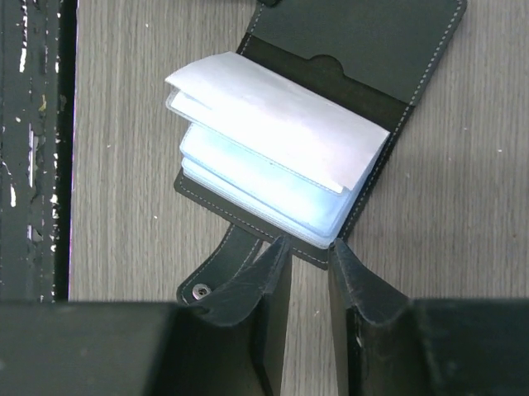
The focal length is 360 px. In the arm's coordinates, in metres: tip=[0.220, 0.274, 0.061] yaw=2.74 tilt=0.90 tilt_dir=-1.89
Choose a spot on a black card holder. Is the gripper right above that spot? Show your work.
Black card holder: at (359, 49)
Spot straight below the gripper: (315, 238)
Offset right in the picture ≈ 0.023 m
Offset up in the picture ≈ 0.102 m
Picture right, in the arm's axes = (cos(yaw), sin(yaw)) = (cos(2.74), sin(2.74)) = (-0.920, 0.391)
Picture up, in the arm's axes = (-sin(yaw), cos(yaw)) = (-0.391, -0.920)
Move = offset right × picture right + offset up × picture up = 0.023 × (-0.920, 0.391) + 0.102 × (-0.391, -0.920) = (-0.061, -0.085) m
New position = tip + move = (0.220, 0.274) + (-0.061, -0.085) = (0.159, 0.189) m
Distance to move = √((-0.061)² + (-0.085)²) = 0.105 m
Lined up (within 0.02 m)? 0.105 ≥ 0.02, so no
